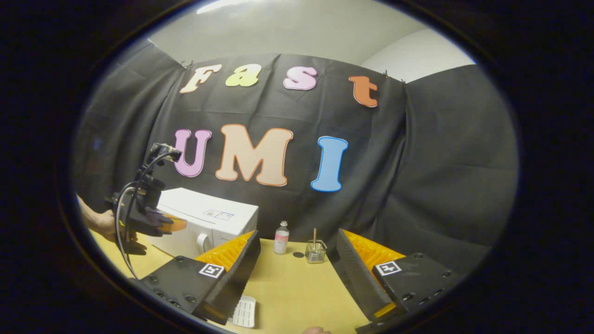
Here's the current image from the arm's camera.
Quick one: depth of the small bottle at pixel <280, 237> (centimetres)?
about 61.1 centimetres

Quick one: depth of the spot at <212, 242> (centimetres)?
about 32.6 centimetres

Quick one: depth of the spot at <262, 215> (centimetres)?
about 73.9 centimetres

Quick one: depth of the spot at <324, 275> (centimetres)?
about 47.9 centimetres

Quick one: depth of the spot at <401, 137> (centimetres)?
about 76.1 centimetres

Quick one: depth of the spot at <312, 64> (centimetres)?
about 74.4 centimetres

